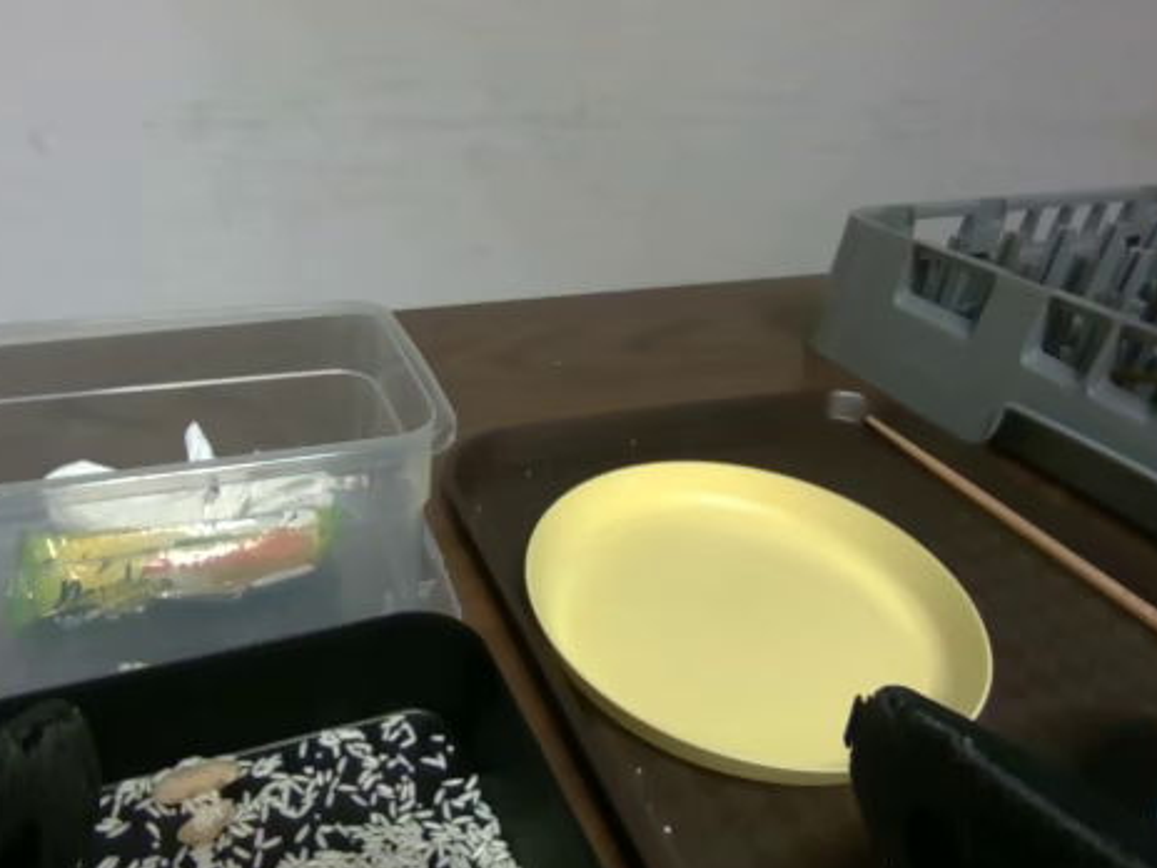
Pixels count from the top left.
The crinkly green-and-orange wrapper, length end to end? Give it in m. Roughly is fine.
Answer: 0.10 m.
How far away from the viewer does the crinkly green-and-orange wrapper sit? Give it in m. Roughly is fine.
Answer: 0.26 m.
